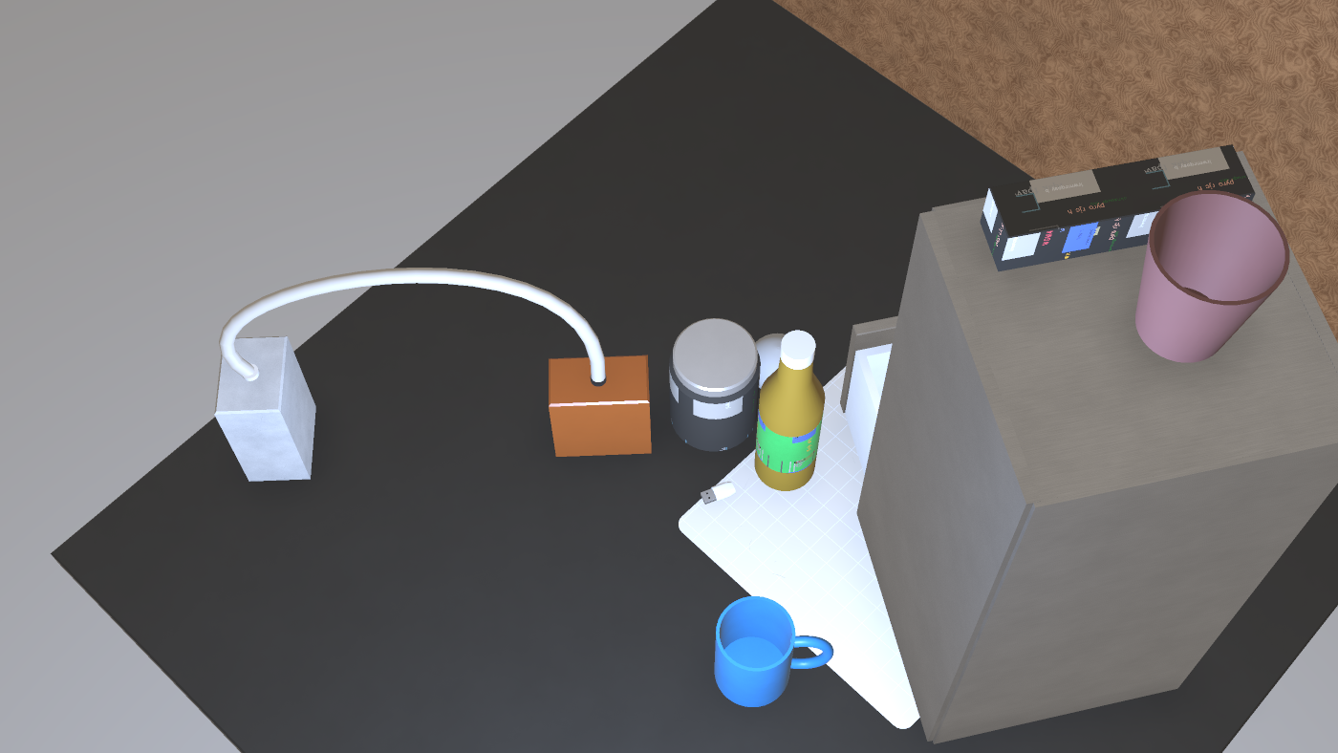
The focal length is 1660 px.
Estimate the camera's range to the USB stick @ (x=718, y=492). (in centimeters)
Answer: 162
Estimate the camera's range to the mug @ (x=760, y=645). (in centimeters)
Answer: 155
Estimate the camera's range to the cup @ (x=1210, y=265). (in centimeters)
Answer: 112
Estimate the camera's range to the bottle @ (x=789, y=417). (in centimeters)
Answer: 151
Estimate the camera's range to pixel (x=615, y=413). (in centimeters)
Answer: 158
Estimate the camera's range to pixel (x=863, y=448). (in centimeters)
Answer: 161
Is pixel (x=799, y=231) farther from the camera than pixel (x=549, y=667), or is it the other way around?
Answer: pixel (x=799, y=231)
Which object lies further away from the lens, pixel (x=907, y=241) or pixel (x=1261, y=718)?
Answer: pixel (x=1261, y=718)
